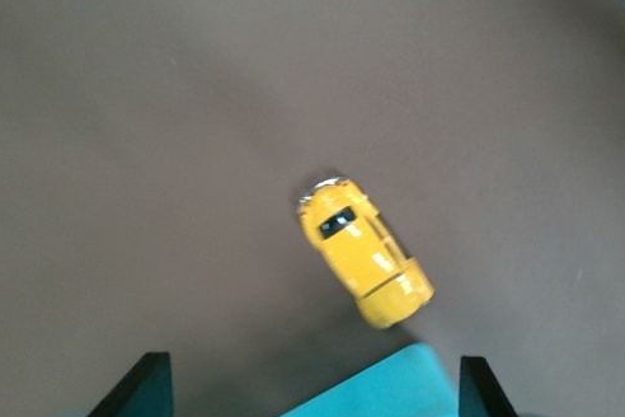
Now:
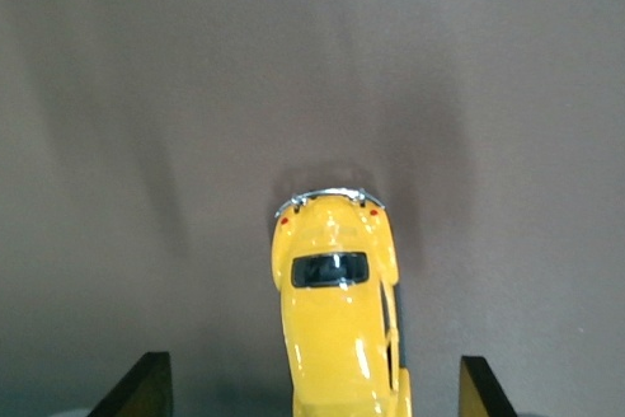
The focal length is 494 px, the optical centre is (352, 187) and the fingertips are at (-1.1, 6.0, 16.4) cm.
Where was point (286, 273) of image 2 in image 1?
[317, 238]
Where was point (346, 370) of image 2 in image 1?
[377, 273]
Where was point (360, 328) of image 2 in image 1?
[367, 242]
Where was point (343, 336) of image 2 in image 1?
[362, 251]
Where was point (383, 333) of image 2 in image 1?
[380, 241]
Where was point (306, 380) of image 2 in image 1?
[358, 288]
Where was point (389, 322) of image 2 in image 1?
[382, 234]
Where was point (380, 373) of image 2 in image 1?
[394, 264]
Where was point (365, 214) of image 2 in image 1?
[341, 187]
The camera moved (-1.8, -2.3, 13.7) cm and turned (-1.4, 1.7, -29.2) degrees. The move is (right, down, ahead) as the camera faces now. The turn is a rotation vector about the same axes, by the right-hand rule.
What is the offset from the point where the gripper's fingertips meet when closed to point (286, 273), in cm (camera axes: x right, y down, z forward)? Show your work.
Same point in image 1: (317, 238)
Lens distortion: small
With the camera's turn undone = (317, 238) rotated by (1.4, -1.7, 29.2) degrees = (285, 199)
Parallax in y = 199 - 273 = -74 px
Pixels from centre = 199 - 187 = 12 px
Depth = (focal length · move down - pixels from centre · move ahead) / parallax = (494 · (-2.3) - 12 · 13.7) / (-74) = (-1136.2 - 164.4) / (-74) = -1300.6 / (-74) = 17.6 cm
Right of the camera = (x - centre x) · depth / focal length = (286 - 352) · 17.6 / 494 = -2.4 cm
Down from the camera = (y - centre y) · depth / focal length = (273 - 187) · 17.6 / 494 = 3.1 cm
From the fingertips = (right, down, depth) - fingertips = (-2.4, 3.1, 17.6) - (-1.1, 6.0, 16.4) = (-1.3, -2.9, 1.2) cm
Between the fingers? no
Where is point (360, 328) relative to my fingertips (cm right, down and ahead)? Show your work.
Same point in image 1: (367, 242)
Lens distortion: small
With the camera's turn undone = (367, 242) rotated by (1.4, -1.7, 29.2) degrees = (327, 227)
Parallax in y = 227 - 328 = -101 px
Pixels from centre = 227 - 187 = 40 px
Depth = (focal length · move down - pixels from centre · move ahead) / parallax = (494 · (-2.3) - 40 · 13.7) / (-101) = (-1136.2 - 548) / (-101) = -1684.2 / (-101) = 16.7 cm
Right of the camera = (x - centre x) · depth / focal length = (360 - 352) · 16.7 / 494 = 0.3 cm
Down from the camera = (y - centre y) · depth / focal length = (328 - 187) · 16.7 / 494 = 4.8 cm
From the fingertips = (right, down, depth) - fingertips = (0.3, 4.8, 16.7) - (-1.1, 6.0, 16.4) = (1.4, -1.2, 0.3) cm
Between the fingers? maybe
